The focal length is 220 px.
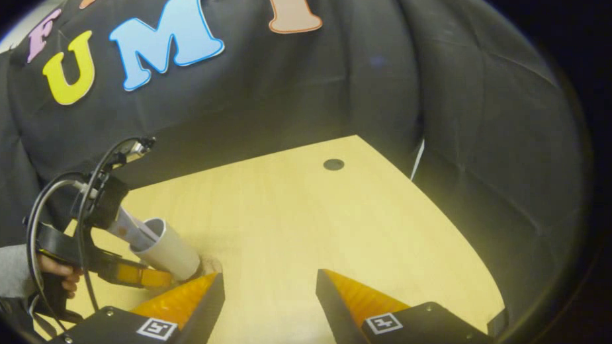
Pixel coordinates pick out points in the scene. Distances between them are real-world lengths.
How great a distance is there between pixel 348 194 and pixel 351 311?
1.221ft

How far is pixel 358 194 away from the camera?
453 millimetres

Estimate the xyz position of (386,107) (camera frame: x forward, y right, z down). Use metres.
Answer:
(0.636, 0.270, -0.238)

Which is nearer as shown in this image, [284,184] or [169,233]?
[169,233]

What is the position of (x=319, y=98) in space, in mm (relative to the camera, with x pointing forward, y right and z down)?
(617, 48, -253)

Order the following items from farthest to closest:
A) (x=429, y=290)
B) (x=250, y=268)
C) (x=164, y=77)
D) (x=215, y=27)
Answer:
1. (x=164, y=77)
2. (x=215, y=27)
3. (x=250, y=268)
4. (x=429, y=290)

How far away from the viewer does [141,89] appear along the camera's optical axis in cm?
47.0

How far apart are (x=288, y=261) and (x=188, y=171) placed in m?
0.527

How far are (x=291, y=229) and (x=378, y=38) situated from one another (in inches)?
25.90

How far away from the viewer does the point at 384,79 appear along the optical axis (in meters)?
0.582

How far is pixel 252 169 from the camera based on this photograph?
0.608m

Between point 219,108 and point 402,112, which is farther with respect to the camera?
point 402,112

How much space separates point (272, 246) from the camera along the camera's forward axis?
0.350 m

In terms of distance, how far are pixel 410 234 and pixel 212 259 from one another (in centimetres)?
35.9

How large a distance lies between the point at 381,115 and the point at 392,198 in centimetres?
36.2

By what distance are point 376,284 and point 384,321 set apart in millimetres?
232

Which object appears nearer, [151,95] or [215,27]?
[215,27]

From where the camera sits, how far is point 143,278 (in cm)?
18.0

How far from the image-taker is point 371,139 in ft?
2.316

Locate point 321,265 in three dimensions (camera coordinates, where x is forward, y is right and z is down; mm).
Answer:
(307, 30, 166)

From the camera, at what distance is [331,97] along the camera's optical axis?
0.622m

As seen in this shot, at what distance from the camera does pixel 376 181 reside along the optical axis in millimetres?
485

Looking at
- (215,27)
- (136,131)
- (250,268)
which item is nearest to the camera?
(250,268)
